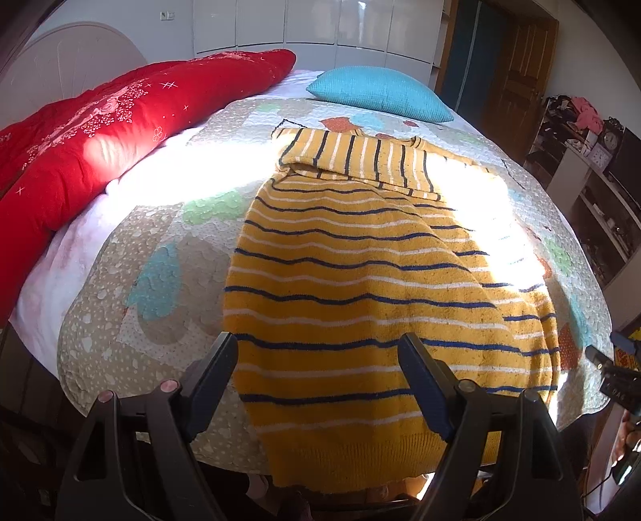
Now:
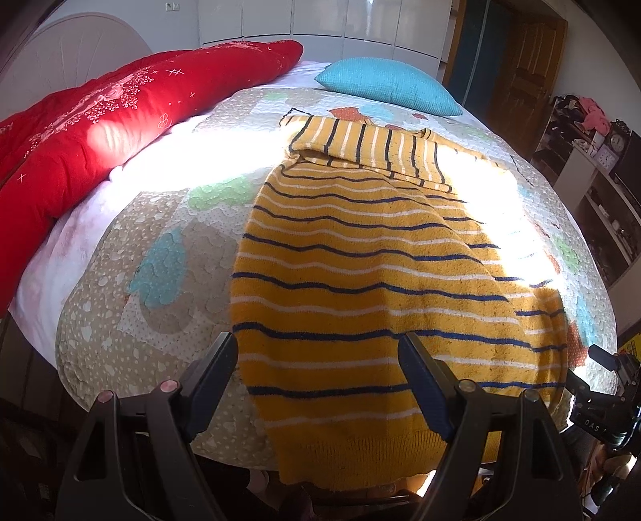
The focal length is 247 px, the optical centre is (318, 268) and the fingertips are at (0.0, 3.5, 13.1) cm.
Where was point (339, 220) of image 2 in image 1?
[327, 232]
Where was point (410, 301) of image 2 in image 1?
[395, 310]
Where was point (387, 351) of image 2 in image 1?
[372, 360]
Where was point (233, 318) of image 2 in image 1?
[226, 329]
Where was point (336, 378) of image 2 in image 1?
[324, 386]
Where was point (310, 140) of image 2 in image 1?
[299, 154]
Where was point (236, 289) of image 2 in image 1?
[228, 302]
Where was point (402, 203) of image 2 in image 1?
[390, 214]
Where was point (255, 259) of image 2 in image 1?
[246, 273]
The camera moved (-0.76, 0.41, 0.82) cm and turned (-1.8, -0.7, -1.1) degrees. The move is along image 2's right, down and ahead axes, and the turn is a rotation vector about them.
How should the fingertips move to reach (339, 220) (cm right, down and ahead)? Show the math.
In image 1: (327, 232)
Lens distortion: small
Without the rotation = (327, 232) rotated by (1.8, 0.7, 1.1) degrees = (331, 224)
Disparity in x = 331 - 339 = -8 px, too small to triangulate
Depth: about 24.4 cm
Right of the camera = (x - centre x) * depth / focal length = (339 - 318) * 24.4 / 247 = 2.1 cm
Down from the camera = (y - centre y) * depth / focal length = (220 - 268) * 24.4 / 247 = -4.7 cm
Offset = (right, down, depth) - fingertips = (2.1, -4.7, 24.4) - (0.0, 3.5, 13.1) = (2.1, -8.2, 11.3) cm
If I closed now, would that point be between the fingertips? no
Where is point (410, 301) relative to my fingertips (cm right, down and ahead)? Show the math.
In image 1: (395, 310)
Lens distortion: too large to triangulate
Depth: about 18.9 cm
Right of the camera: about 7.4 cm
Down from the camera: about 2.7 cm
Offset = (right, down, depth) - fingertips = (7.4, 2.7, 18.9) - (0.0, 3.5, 13.1) = (7.4, -0.8, 5.8) cm
If I closed now, would that point be between the fingertips? no
